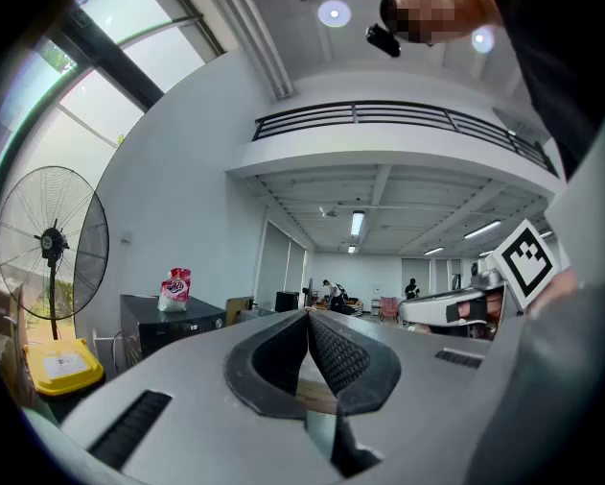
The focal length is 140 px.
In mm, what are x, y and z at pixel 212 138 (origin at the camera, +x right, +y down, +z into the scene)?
(-1116, -1280, 1394)

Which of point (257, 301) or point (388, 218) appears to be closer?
point (257, 301)

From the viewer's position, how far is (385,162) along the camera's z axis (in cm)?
128.4

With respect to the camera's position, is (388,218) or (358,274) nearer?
(388,218)

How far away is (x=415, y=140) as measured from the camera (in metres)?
1.07

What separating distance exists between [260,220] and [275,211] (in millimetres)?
480

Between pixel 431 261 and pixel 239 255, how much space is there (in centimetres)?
690.0

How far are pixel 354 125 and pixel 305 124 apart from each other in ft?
2.85

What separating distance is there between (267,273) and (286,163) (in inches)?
92.49

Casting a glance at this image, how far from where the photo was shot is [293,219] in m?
3.87

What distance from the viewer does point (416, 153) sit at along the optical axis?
106.1 cm

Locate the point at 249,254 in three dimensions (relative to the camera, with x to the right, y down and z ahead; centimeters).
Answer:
(-89.9, 21.3, 238.3)

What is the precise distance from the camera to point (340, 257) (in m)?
5.58

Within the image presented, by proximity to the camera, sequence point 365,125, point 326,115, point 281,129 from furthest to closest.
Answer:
point 281,129, point 326,115, point 365,125

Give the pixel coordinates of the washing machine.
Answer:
(171,322)

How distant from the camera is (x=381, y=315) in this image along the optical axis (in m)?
4.88

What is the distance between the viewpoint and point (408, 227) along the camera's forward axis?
3.30 meters

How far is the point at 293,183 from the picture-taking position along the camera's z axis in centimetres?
236.3
